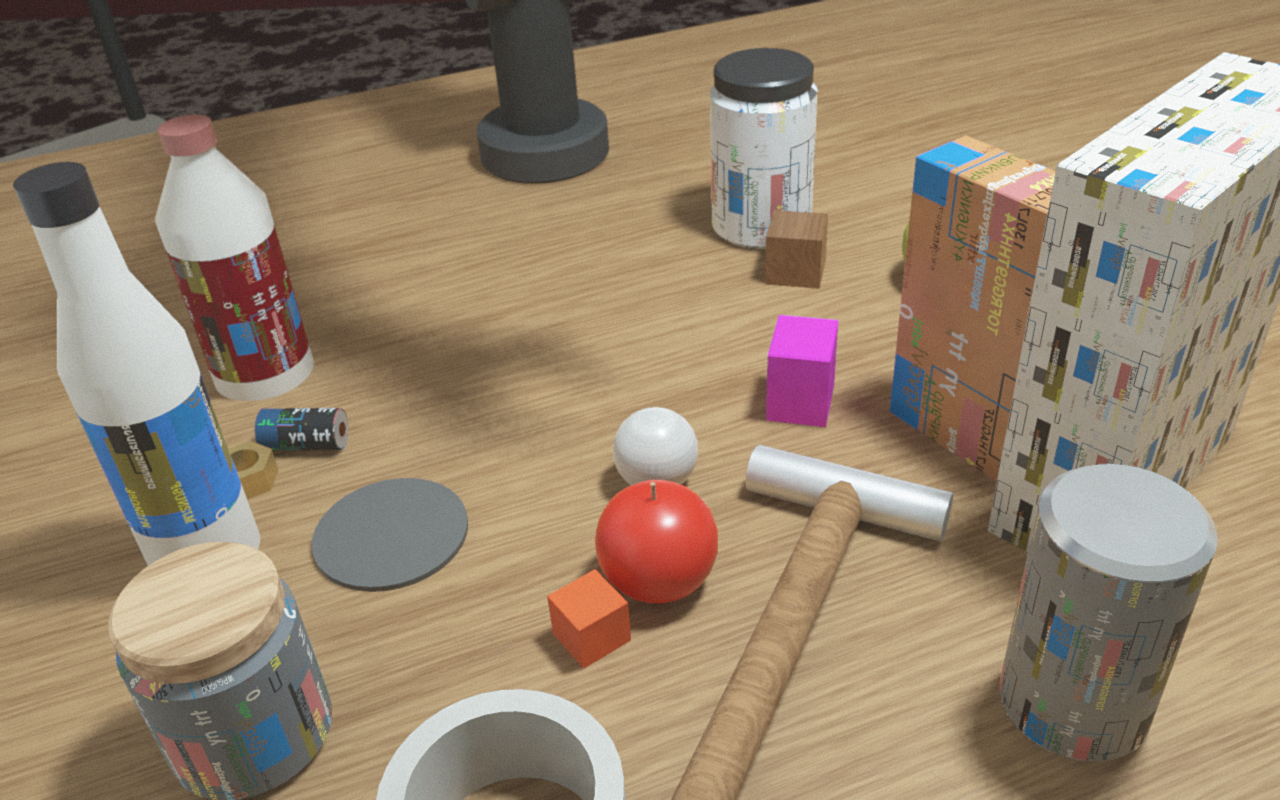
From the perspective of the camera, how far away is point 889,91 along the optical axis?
3.547 ft

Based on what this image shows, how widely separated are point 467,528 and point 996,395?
302 millimetres

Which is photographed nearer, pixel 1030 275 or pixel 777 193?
pixel 1030 275

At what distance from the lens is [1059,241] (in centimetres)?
48.6

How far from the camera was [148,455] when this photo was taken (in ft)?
1.78

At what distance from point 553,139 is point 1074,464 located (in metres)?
0.56

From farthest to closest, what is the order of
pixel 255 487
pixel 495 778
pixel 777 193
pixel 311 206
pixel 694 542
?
pixel 311 206, pixel 777 193, pixel 255 487, pixel 694 542, pixel 495 778

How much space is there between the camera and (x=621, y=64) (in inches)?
46.35

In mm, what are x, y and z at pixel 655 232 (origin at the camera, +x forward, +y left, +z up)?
(886, -12, 134)

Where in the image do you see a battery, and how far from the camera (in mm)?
(302, 428), 674 mm

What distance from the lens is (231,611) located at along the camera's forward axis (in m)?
0.46

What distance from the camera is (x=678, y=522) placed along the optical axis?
544 millimetres

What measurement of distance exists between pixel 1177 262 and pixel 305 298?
1.996 feet

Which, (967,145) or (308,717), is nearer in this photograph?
(308,717)

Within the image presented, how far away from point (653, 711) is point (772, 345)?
9.45 inches

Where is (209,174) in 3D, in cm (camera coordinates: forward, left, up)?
(65.8, 25.6, 13.4)

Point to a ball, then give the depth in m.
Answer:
(655, 447), 0.610 m

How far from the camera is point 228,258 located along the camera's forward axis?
67.3 centimetres

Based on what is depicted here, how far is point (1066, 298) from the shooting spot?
49.7cm
